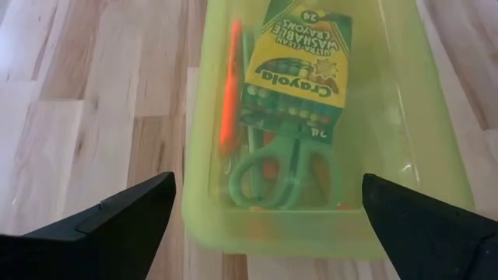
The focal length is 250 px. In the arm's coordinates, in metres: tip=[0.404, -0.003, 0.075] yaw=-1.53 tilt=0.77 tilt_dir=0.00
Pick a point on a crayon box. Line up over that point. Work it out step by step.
Crayon box: at (303, 57)
Going straight down, the gripper lands at: (260, 215)
Offset right in the image: about 0.030 m
Offset up in the image: about 0.104 m
Image right, in the arm's axes = (cos(yaw), sin(yaw)) = (cos(-1.53), sin(-1.53)) = (0.041, -0.999)
Image up, in the arm's axes = (-sin(yaw), cos(yaw)) = (0.999, 0.041)
Move = offset right * image right + offset up * image up = 0.030 * (0.041, -0.999) + 0.104 * (0.999, 0.041) = (0.105, -0.026) m
Target = tip + move = (0.404, -0.003) + (0.105, -0.026) = (0.509, -0.029) m
Length of the move = sqrt(0.105^2 + (-0.026)^2) = 0.108 m
Lined up before moving (within 0.02 m)? 0.108 >= 0.02, so no
